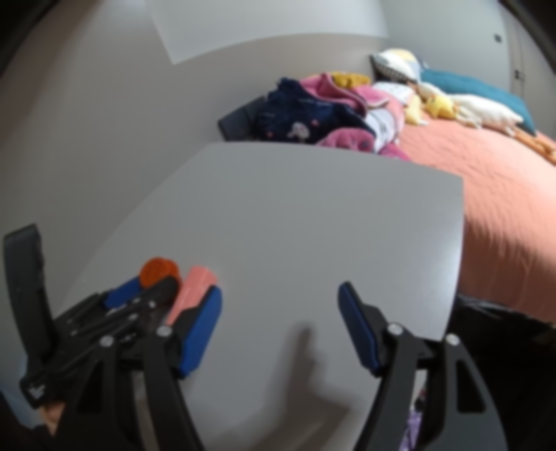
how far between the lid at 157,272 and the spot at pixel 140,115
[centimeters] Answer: Around 33.8cm
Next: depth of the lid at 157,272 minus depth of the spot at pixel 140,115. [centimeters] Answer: Around -12.9cm
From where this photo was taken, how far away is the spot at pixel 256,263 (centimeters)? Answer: Around 19.2cm
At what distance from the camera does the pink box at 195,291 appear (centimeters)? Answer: Around 16.6cm
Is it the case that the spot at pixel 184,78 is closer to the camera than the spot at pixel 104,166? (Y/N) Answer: N
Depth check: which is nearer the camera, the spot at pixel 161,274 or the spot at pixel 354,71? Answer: The spot at pixel 161,274
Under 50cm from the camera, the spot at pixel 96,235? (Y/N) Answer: Y
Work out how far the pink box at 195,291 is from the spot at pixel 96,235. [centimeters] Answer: Around 32.9cm
